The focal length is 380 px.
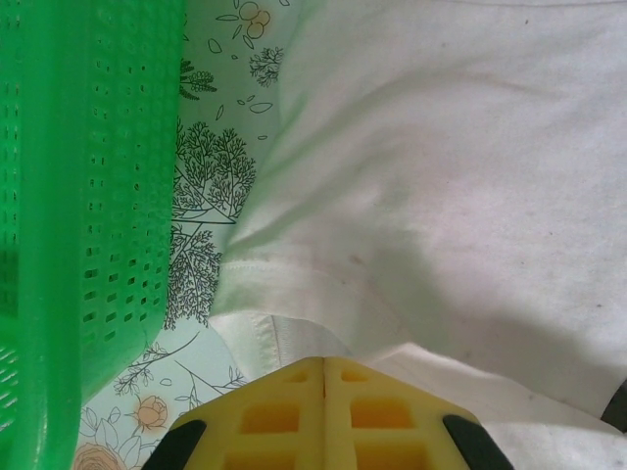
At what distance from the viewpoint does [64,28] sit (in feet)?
0.290

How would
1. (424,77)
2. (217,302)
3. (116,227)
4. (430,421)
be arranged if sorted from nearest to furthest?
(430,421), (116,227), (424,77), (217,302)

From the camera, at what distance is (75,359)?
0.100 meters

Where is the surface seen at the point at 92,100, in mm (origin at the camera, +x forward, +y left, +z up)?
(111, 66, 40)

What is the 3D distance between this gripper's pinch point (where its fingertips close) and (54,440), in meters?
0.072

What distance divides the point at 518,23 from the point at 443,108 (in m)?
0.041

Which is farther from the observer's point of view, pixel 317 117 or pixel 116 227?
pixel 317 117

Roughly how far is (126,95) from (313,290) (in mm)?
105

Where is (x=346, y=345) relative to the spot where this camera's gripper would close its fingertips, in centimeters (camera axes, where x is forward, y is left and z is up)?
(6.9, -1.1, -1.2)

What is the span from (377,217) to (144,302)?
0.106m

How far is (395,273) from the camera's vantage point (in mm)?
164

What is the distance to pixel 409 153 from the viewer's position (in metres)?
0.159

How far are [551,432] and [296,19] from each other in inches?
8.07

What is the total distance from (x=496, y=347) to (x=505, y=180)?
2.67 inches

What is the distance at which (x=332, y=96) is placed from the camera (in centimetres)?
16.4

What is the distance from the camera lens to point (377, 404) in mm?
71

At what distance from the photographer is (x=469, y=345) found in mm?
157

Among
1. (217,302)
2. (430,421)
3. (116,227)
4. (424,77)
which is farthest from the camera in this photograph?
(217,302)

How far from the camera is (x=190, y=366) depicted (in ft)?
0.641

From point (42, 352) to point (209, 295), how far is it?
0.098 m

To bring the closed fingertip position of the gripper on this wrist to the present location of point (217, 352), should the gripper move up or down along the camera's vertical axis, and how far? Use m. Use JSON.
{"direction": "down", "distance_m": 0.024}

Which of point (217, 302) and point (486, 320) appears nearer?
point (486, 320)

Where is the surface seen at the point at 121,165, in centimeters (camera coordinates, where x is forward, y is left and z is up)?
(13.3, 6.8, 2.4)

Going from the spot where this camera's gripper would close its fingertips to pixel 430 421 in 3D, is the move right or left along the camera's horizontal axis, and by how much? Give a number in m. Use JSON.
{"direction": "right", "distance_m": 0.017}

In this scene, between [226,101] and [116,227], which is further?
[226,101]

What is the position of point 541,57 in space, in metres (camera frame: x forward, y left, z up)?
(0.145, -0.086, 0.069)

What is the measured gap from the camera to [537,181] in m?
0.149
